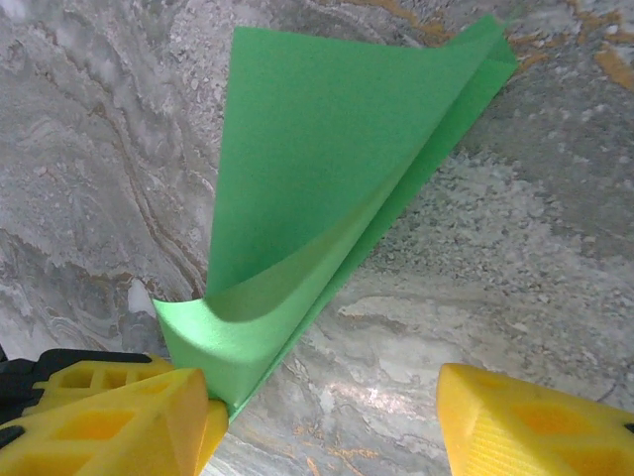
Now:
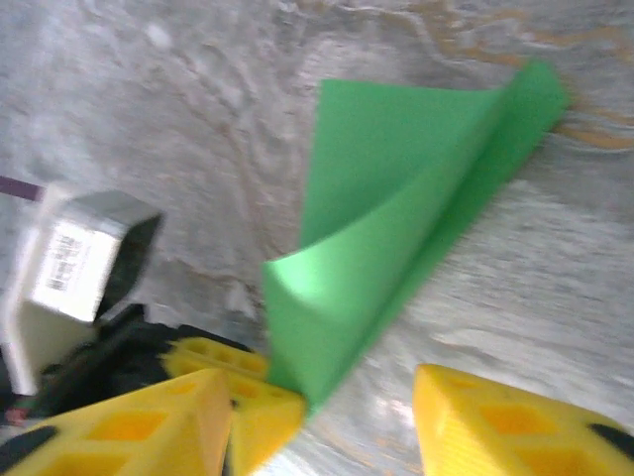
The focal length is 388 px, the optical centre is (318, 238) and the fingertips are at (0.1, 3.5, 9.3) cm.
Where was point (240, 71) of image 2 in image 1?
[108, 40]
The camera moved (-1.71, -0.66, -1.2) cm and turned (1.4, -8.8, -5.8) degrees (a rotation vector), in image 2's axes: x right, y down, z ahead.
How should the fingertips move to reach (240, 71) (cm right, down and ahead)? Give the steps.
Same point in image 1: (108, 40)
Lens distortion: small
Corrected for the turn = (108, 40) rotated by (-1.4, 8.8, 5.8) degrees = (200, 48)
Shift in x = 200 − 240 = -40 px
Pixels from centre = 200 − 318 = -118 px
Depth = (focal length × move right − pixels from centre × move ahead) / shift = (388 × (-1.71) − (-118) × (-1.2)) / (-40) = (-663.48 − 141.6) / (-40) = -805.08 / (-40) = 20.1 cm
Right of the camera = (x − centre x) × depth / focal length = (240 − 318) × 20.1 / 388 = -4.0 cm
Down from the camera = (y − centre y) × depth / focal length = (71 − 238) × 20.1 / 388 = -8.7 cm
From the fingertips = (right, down, depth) − fingertips = (-4.0, -8.7, 20.1) − (0.1, 3.5, 9.3) = (-4.1, -12.2, 10.8) cm
Would the fingertips close on that exact spot? no
